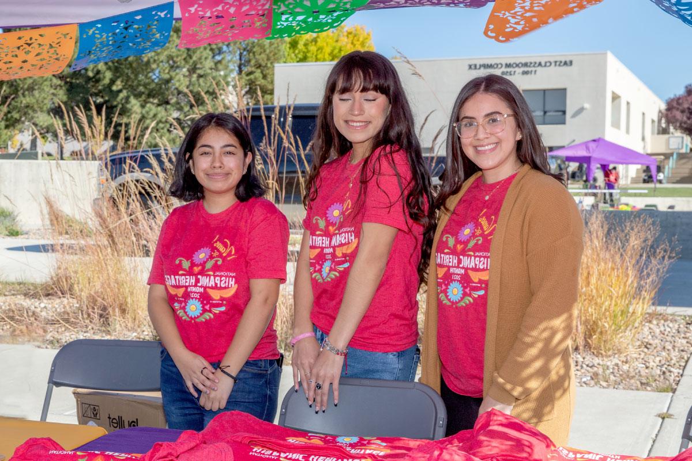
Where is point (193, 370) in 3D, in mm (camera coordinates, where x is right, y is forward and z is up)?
(-521, 2396, -478)

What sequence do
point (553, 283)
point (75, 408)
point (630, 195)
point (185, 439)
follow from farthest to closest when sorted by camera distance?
point (630, 195)
point (75, 408)
point (553, 283)
point (185, 439)

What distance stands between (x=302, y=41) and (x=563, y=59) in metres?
13.3

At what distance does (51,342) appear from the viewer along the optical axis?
19.2 ft

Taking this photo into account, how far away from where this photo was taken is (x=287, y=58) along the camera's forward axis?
3891 cm

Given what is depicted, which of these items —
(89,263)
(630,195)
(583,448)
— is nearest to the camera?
(583,448)

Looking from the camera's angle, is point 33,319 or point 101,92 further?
point 101,92

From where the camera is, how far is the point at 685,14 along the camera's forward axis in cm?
240

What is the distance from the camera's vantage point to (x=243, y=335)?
7.86ft

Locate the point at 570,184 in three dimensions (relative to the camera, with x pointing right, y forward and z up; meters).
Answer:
(10.82, 33.88, 2.21)

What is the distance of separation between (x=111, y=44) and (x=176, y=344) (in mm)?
1731

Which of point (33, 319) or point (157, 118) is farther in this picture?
point (157, 118)

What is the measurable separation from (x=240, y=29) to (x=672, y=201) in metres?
18.7

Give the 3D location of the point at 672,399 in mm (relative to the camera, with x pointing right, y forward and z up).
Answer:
(2052, 4406, -1063)

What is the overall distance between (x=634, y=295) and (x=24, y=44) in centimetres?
485

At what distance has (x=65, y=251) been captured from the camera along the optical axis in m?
6.25

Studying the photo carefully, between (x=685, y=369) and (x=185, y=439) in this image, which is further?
(x=685, y=369)

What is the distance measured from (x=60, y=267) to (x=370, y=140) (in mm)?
4870

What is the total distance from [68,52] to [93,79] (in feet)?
80.5

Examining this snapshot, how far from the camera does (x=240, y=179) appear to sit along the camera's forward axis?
263 cm

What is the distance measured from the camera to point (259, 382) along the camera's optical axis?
8.18 ft

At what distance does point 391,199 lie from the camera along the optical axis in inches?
87.1

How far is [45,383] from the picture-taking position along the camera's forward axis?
492 centimetres
